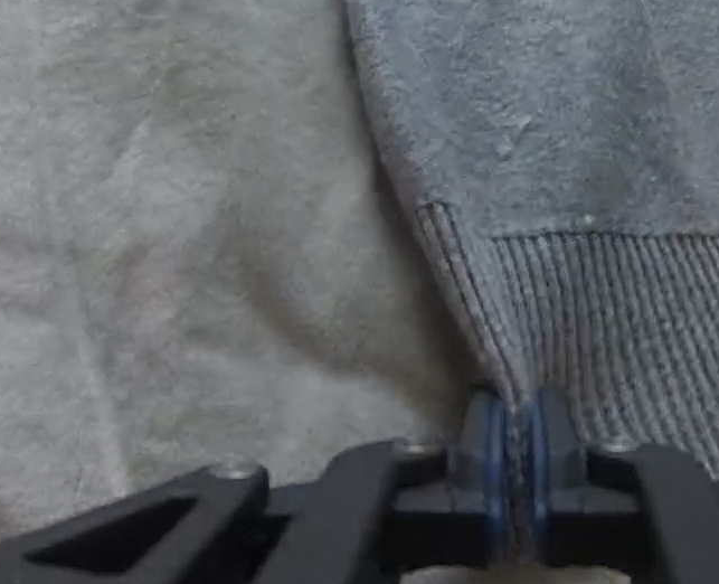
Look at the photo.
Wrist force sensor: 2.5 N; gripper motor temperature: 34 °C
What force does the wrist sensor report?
2.5 N

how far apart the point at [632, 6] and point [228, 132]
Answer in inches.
5.1 inches

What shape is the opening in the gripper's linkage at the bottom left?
It is roughly a long, slanted triangle.

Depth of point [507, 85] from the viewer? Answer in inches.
7.4 inches

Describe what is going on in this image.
A dark two-fingered gripper is pinching the edge of a grey garment at its ribbed band. The garment rests on a wrinkled, pale cloth surface that fills the left side of the view.

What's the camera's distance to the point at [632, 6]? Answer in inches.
8.8 inches

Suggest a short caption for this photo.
Gripper pinching a grey garment's ribbed edge

